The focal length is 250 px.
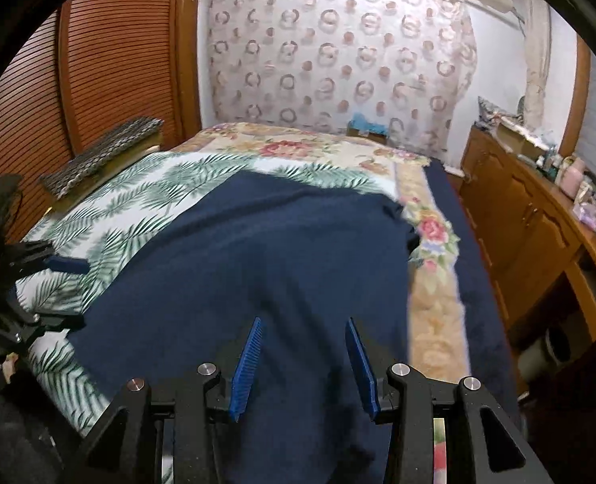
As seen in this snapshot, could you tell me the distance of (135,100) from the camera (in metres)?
0.87

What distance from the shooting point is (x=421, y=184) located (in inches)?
41.07

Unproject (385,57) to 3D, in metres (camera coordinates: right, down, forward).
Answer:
(0.657, -1.446, 1.487)

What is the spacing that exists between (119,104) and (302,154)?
3.007ft

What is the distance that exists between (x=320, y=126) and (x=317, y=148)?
3.048ft

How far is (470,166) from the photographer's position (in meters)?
1.62

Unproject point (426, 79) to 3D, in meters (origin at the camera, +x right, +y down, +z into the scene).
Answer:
(0.978, -1.291, 1.478)

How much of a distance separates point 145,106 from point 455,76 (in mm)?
2091

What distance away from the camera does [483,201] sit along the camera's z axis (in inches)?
55.05

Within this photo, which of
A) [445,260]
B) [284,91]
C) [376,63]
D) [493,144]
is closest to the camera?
[445,260]

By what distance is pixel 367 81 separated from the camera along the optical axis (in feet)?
5.45

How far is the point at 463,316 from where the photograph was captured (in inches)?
19.48

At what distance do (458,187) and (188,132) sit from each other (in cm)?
206.8

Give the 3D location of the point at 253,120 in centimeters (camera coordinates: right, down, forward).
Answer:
(-40.3, -110.9, 210.3)

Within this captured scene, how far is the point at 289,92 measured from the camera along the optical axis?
186.6cm

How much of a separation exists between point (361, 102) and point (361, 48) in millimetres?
475

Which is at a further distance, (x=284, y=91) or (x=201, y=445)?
(x=284, y=91)

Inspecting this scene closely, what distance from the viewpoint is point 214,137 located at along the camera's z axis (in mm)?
1335

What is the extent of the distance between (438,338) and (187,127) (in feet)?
5.30

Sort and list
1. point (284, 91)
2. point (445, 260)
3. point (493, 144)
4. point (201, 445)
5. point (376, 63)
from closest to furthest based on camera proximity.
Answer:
point (201, 445), point (445, 260), point (493, 144), point (376, 63), point (284, 91)

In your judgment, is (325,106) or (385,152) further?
(325,106)

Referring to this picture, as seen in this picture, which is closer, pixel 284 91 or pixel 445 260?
pixel 445 260

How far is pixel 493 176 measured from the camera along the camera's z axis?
50.16 inches
